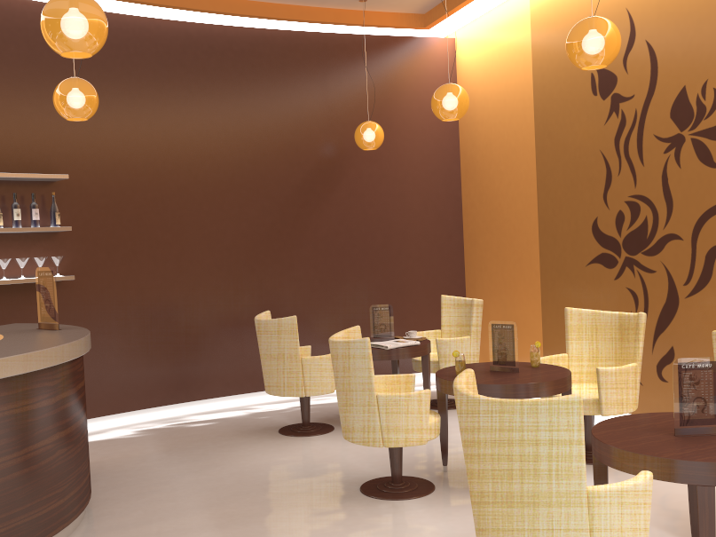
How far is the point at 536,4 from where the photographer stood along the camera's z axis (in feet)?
24.0

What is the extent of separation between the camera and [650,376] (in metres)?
6.15

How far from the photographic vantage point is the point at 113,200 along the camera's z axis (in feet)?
23.5

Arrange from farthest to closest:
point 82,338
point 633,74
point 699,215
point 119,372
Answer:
point 119,372, point 633,74, point 699,215, point 82,338

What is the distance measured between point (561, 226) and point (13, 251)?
4781mm

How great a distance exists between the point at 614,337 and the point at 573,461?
10.5ft

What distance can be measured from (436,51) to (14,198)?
188 inches

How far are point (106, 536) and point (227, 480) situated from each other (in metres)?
1.11

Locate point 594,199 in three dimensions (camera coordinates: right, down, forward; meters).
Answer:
(1.98, -0.58, 6.67)

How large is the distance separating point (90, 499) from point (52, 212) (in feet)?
9.38

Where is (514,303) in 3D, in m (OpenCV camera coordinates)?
(1.57, 0.35, 7.98)

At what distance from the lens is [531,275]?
7643mm

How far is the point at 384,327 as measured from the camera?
7031 millimetres

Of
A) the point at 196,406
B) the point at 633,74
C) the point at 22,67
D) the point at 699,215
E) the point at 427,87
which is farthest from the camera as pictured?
the point at 427,87

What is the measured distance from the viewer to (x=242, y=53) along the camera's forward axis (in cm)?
789

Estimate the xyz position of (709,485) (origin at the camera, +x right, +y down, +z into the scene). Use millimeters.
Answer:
(1340, 827, 3058)

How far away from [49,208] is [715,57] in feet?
17.6

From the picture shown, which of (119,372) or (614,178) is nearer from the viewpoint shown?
(614,178)

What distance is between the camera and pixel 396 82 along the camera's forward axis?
861 centimetres

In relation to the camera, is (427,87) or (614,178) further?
(427,87)

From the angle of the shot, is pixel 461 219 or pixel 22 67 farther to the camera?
pixel 461 219

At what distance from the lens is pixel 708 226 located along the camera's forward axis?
18.1 feet

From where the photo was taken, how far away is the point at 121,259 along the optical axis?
7219 mm
